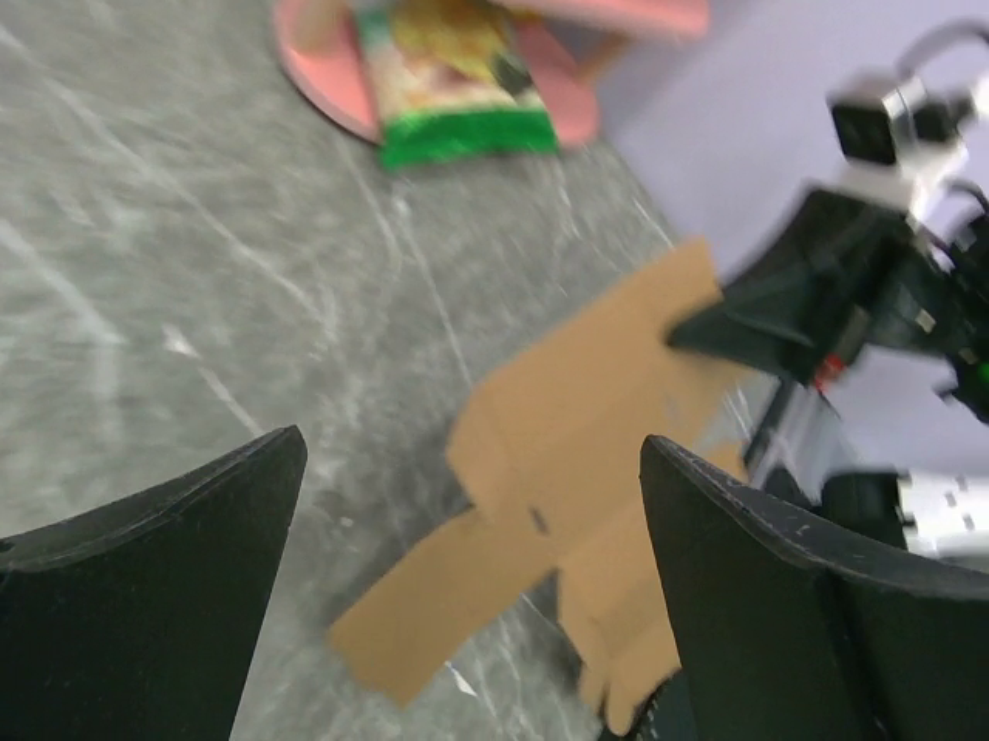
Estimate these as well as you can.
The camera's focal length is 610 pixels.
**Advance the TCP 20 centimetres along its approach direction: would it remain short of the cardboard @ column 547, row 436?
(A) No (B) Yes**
A

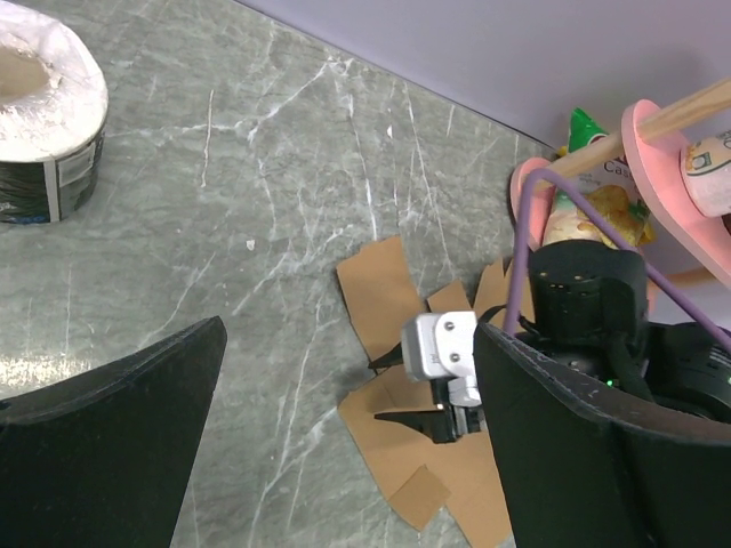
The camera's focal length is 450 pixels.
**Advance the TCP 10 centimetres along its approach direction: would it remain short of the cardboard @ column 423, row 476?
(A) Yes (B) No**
B

